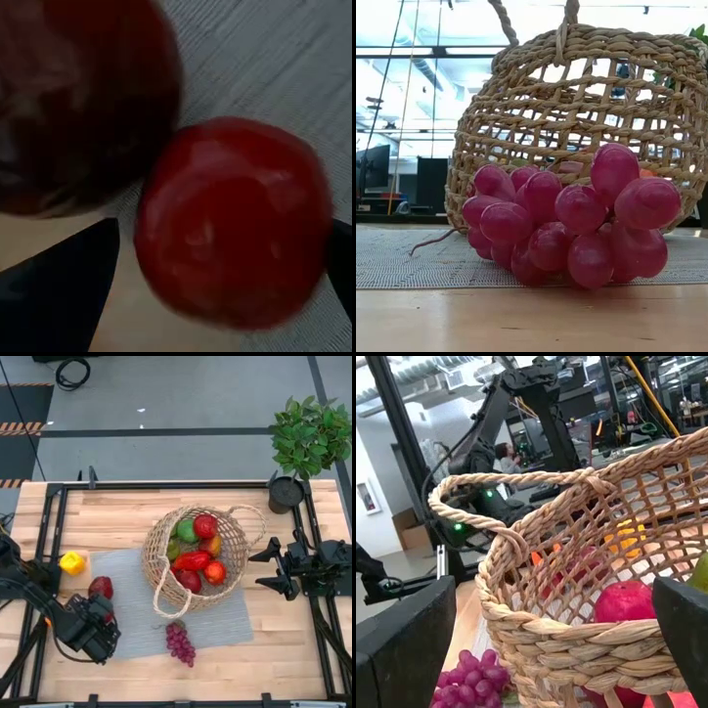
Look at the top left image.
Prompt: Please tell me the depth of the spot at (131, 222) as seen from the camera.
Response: around 14.1cm

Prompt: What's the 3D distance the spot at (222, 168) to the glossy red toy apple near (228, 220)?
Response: around 1.4cm

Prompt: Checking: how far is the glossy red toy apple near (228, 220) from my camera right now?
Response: around 8.4cm

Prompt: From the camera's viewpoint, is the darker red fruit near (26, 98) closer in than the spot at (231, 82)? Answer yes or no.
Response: yes

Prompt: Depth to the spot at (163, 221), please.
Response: around 8.9cm

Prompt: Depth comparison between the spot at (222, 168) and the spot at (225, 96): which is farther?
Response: the spot at (225, 96)

